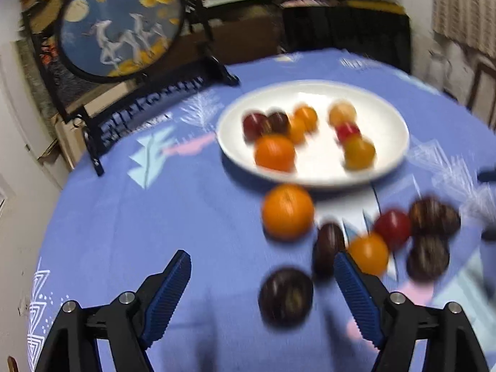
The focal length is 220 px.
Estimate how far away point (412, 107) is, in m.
0.317
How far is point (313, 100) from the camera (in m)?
0.348
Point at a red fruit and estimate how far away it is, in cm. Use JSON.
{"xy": [393, 226], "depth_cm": 15.1}
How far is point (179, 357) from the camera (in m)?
0.133
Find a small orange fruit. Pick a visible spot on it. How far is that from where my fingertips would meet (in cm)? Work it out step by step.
Where the fingertips would meet: at (261, 253), depth ≈ 13.1 cm
Small orange fruit: at (305, 113), depth ≈ 27.3 cm
Ahead = object depth - fingertip depth = 27.3 - 13.1 = 14.2 cm
Right of the fingertips ≈ 5.8 cm
Down from the fingertips ≈ -14.4 cm
Distance = √(ahead² + right² + down²) = √(14.2² + 5.8² + (-14.4)²) = 21.0 cm
